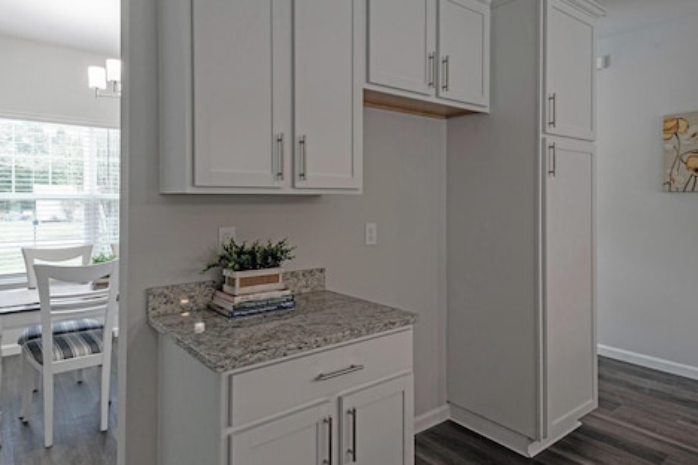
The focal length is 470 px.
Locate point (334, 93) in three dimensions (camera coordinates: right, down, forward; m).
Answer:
(-0.06, -0.58, 1.95)

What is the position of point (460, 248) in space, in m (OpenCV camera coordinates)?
(0.68, 0.09, 2.87)

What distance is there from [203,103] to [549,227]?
1.84 m

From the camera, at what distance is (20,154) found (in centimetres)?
424

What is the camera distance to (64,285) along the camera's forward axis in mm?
3255

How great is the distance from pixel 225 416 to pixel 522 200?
1.85 meters

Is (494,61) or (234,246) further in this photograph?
(494,61)

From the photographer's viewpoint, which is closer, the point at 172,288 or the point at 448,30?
the point at 172,288

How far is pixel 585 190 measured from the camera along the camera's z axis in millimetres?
2754

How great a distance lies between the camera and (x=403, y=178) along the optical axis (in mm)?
2701

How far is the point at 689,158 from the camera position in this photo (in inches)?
134

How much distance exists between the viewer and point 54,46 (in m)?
4.25

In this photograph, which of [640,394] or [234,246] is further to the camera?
[640,394]

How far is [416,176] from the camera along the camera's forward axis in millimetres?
2769

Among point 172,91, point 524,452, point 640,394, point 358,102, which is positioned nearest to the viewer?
point 172,91

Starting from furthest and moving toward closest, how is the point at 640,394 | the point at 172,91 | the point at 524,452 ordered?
the point at 640,394
the point at 524,452
the point at 172,91

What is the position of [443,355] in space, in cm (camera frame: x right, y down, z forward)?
(59, 76, 294)

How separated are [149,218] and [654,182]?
3.64m

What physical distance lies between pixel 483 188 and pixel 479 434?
4.68 ft

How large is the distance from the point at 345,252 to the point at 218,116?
1039mm

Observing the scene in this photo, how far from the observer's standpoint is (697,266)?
11.2 ft

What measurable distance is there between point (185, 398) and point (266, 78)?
117 cm

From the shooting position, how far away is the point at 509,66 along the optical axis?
2.55 m
